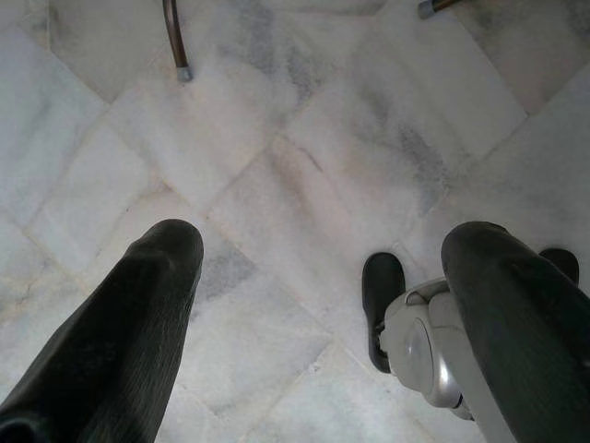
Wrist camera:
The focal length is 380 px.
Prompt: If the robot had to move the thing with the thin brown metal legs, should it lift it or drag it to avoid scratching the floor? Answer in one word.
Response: Lift

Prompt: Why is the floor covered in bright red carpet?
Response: It isn't; it's pale stone tile.

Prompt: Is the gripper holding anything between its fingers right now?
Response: No, there is nothing between the two dark fingers.

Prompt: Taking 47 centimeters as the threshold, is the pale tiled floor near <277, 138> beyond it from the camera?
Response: Yes

